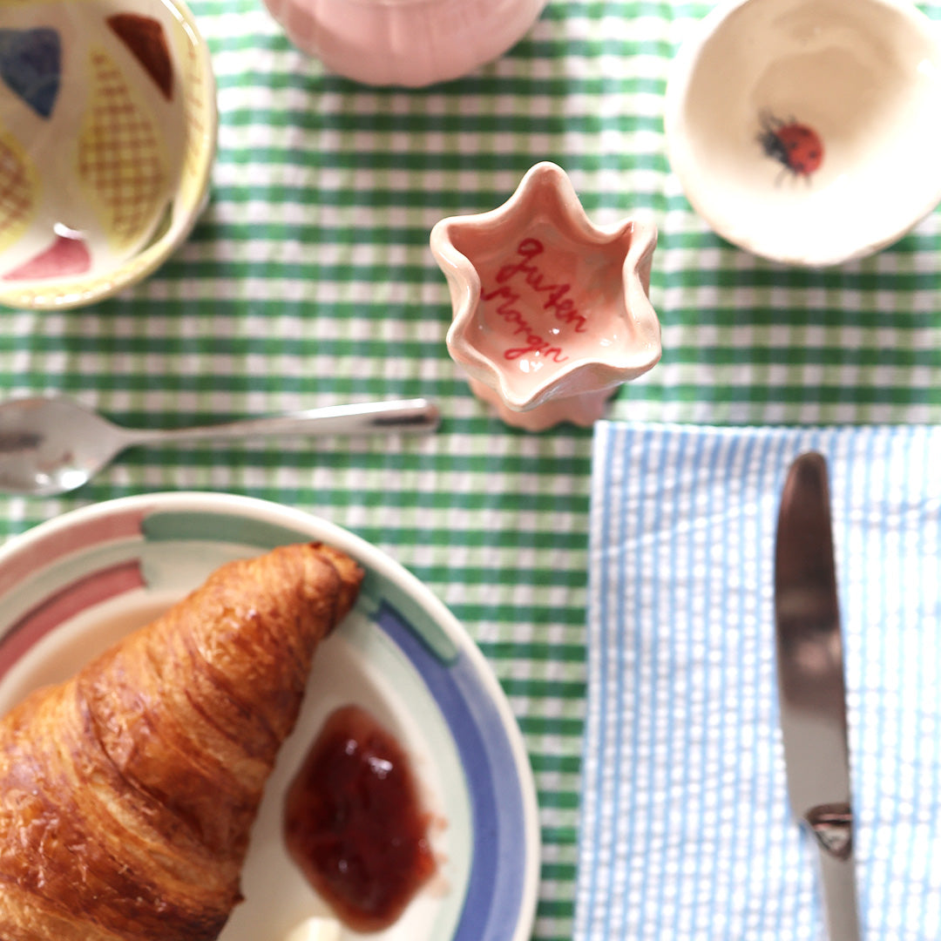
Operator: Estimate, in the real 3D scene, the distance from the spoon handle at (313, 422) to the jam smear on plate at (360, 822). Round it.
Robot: Approx. 12 cm.
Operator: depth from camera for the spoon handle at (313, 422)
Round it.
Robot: Approx. 42 cm.
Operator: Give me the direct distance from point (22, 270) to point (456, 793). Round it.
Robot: Approx. 20 cm.
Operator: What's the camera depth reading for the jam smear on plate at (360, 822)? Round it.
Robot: Approx. 42 cm.
